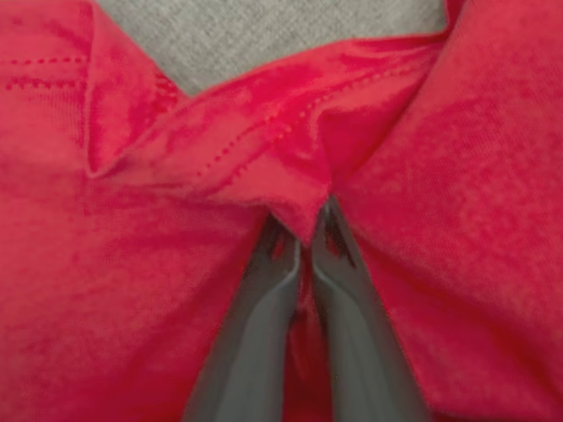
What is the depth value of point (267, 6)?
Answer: 86 mm.
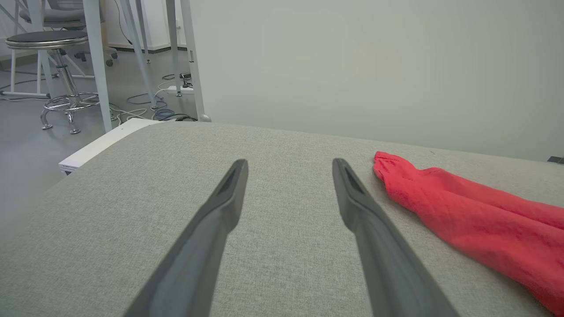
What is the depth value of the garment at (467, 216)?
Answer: 238 mm.
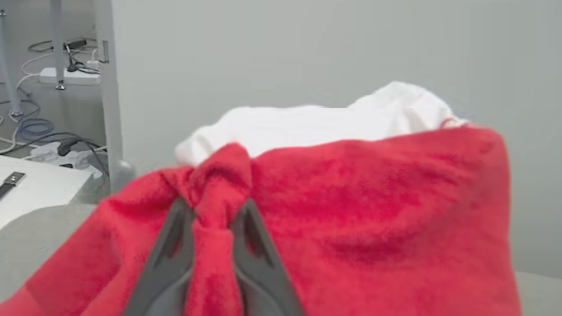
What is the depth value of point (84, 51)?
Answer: 1780 mm.
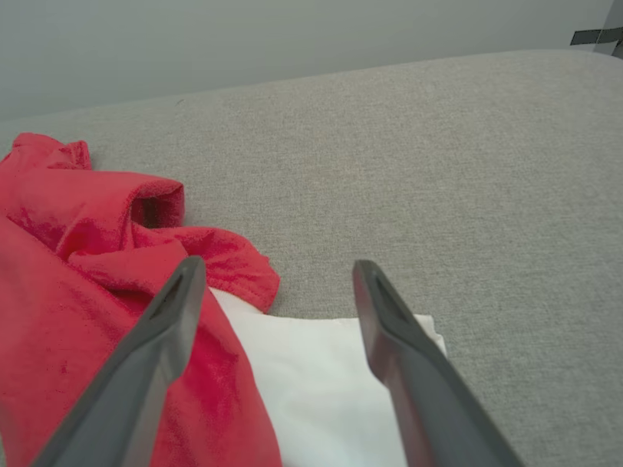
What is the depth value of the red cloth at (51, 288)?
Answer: 146 mm.
